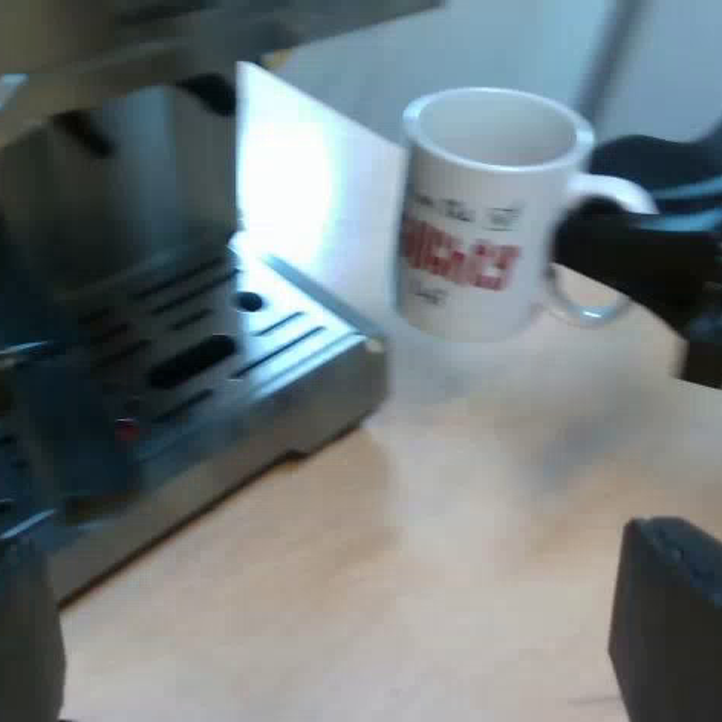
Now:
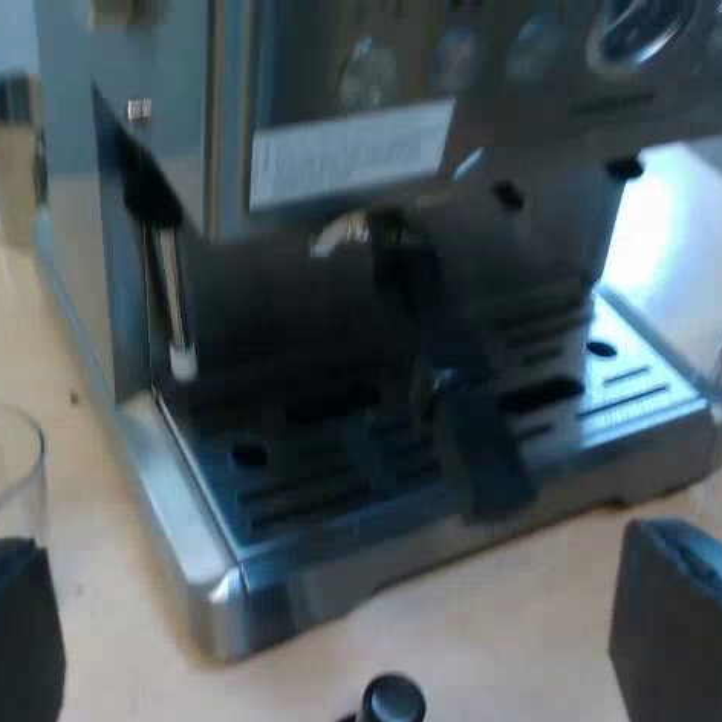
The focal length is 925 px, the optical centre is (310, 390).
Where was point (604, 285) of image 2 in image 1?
[244, 236]
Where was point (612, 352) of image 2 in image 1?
[261, 303]
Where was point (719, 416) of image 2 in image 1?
[374, 348]
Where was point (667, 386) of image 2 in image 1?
[321, 326]
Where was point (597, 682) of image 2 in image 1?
[300, 652]
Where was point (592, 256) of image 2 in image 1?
[223, 207]
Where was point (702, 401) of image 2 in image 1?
[356, 336]
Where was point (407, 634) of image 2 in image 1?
[87, 659]
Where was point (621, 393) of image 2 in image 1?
[276, 343]
